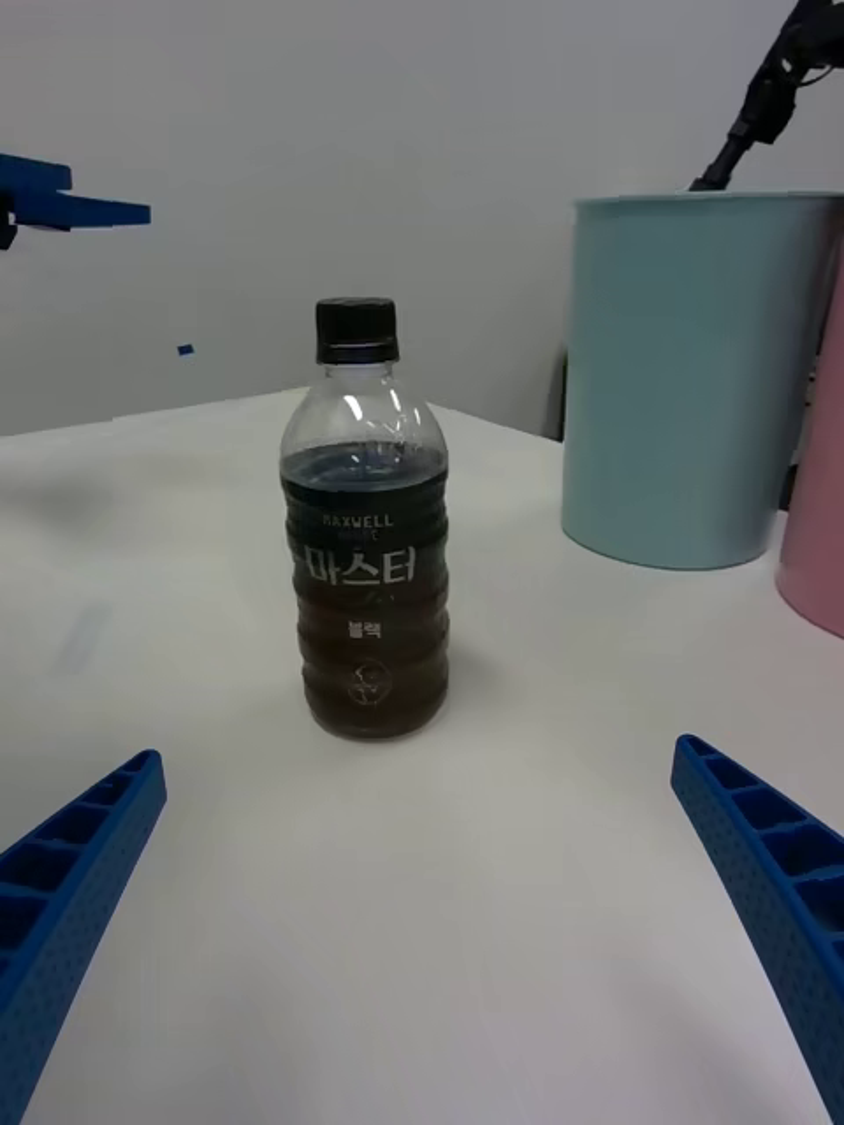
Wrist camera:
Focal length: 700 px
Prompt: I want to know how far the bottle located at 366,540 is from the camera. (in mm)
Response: 262 millimeters or so.

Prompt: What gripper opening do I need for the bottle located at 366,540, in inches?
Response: 2.6 inches

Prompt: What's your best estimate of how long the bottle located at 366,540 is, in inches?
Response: About 7.1 inches, I think.

